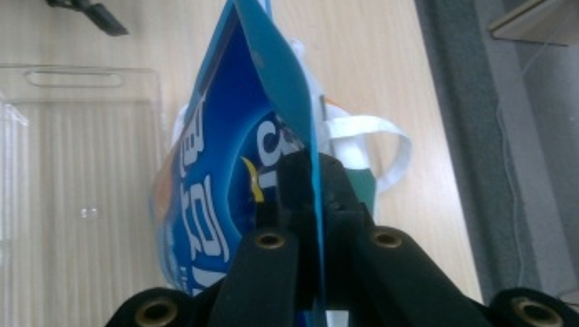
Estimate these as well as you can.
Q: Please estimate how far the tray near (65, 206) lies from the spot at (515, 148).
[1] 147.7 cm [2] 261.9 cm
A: 1
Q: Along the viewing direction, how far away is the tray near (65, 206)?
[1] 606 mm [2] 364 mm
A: 2
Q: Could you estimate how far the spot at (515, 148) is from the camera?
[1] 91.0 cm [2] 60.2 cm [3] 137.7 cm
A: 3
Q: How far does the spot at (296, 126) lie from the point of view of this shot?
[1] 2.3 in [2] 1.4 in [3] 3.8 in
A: 3
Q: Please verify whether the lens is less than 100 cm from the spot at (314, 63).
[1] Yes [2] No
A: 1
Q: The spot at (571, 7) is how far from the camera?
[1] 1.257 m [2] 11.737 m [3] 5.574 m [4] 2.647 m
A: 1
